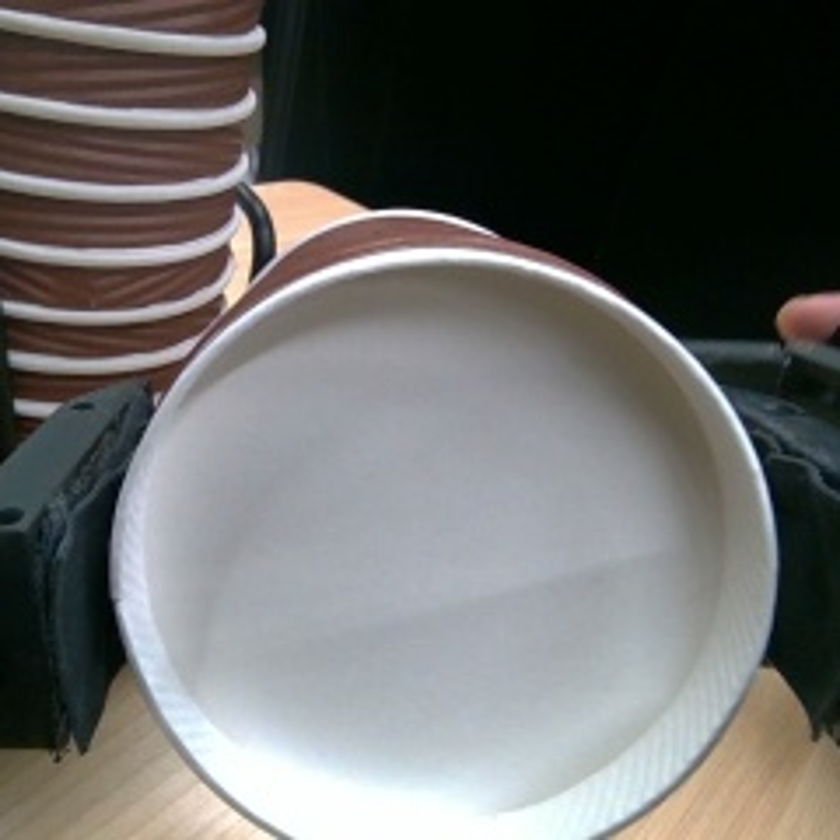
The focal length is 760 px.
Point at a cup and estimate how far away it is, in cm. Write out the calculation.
Position in the image: (442, 526)
Edges: (182, 372), (706, 753)
Apparent span = sqrt((706 - 182)^2 + (753 - 372)^2) = 648 px
True span ≈ 6.8 cm
Distance = focal length * true span / apparent span = 760 * 6.8 / 648 = 8.0 cm
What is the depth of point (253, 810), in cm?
8.0
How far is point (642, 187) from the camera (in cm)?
114.7
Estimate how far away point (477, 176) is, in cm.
134.2
